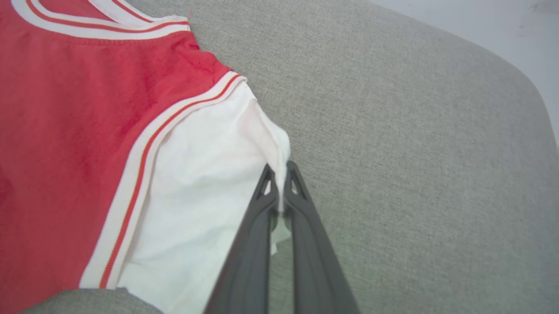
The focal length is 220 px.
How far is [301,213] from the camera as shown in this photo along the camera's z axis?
0.076 m

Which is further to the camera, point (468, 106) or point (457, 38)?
point (457, 38)

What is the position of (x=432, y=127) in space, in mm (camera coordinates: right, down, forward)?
(140, -25, 191)

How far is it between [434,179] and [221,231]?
17.0cm

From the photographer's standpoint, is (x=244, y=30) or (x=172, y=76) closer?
(x=172, y=76)

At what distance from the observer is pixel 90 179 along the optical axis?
0.122m

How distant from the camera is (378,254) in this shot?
0.144 metres

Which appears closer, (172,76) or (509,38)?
(172,76)

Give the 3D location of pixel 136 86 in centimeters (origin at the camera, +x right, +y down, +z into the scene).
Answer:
(-9.9, -4.8, 14.7)

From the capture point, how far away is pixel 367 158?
0.168 meters

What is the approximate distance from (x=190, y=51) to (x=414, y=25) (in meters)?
0.266

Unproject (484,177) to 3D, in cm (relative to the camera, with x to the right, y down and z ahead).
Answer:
(18.3, 2.1, 18.1)

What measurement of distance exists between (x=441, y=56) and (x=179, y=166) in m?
0.297

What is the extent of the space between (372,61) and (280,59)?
94mm

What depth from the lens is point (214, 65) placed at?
16.9cm

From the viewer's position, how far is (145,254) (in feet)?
0.387

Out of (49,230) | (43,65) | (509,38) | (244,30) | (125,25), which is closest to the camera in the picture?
(49,230)

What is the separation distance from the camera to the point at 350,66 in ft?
0.663

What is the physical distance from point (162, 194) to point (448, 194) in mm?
211

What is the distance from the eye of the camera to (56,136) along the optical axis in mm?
121

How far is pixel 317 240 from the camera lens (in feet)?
0.220

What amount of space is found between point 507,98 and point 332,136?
23.4cm

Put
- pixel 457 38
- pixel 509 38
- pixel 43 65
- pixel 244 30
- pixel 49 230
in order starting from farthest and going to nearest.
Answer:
pixel 509 38 > pixel 457 38 > pixel 244 30 > pixel 43 65 > pixel 49 230
